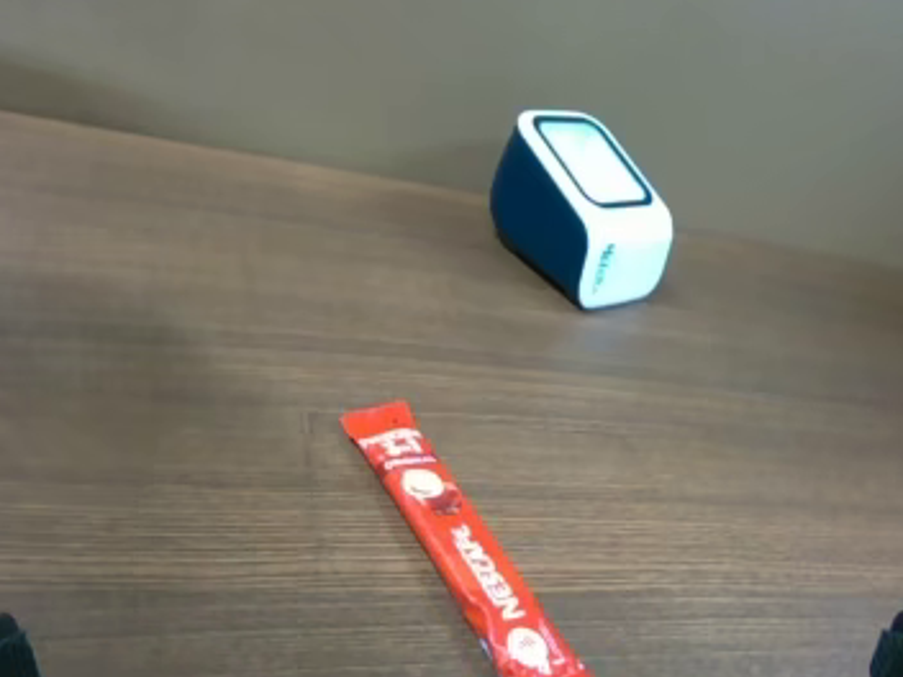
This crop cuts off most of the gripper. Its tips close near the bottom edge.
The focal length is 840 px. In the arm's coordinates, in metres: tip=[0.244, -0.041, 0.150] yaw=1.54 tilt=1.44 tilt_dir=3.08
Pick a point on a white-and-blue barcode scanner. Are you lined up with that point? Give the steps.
White-and-blue barcode scanner: pixel (578, 208)
Where the gripper would land, going straight down: below the image
Offset right in the image ≈ 0.103 m
Offset up in the image ≈ 0.422 m
Image right, in the arm's axes = (cos(yaw), sin(yaw)) = (cos(1.54), sin(1.54)) = (0.031, 1.000)
Image up, in the arm's axes = (-sin(yaw), cos(yaw)) = (-1.000, 0.031)
Move = offset right × image right + offset up × image up = 0.103 × (0.031, 1.000) + 0.422 × (-1.000, 0.031) = (-0.419, 0.116) m
Target = tip + move = (0.244, -0.041) + (-0.419, 0.116) = (-0.175, 0.075) m
Distance to move = √((-0.419)² + 0.116²) = 0.435 m
Lined up (within 0.02 m)? 0.435 ≥ 0.02, so no
